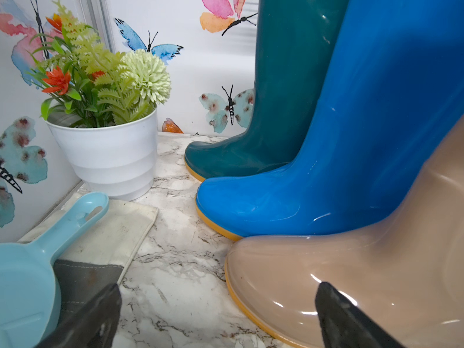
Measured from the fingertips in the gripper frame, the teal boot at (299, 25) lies 83 millimetres right, 126 millimetres up and 174 millimetres forward.
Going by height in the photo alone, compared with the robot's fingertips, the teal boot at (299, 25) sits higher.
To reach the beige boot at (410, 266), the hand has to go right.
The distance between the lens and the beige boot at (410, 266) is 131 millimetres.
